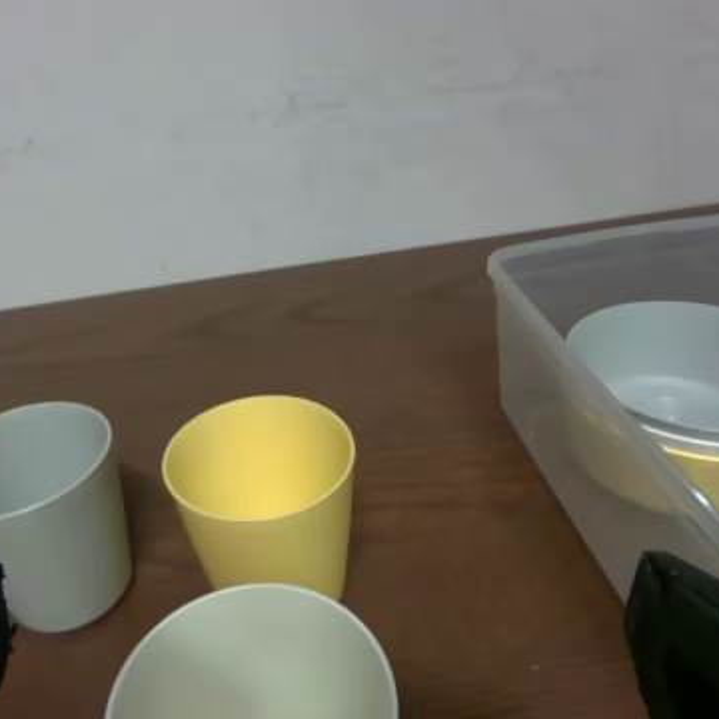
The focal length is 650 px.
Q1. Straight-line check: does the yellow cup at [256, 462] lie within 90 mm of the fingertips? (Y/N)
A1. N

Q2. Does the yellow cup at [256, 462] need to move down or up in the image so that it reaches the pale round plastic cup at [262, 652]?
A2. down

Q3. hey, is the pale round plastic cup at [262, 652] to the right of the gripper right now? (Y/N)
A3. N

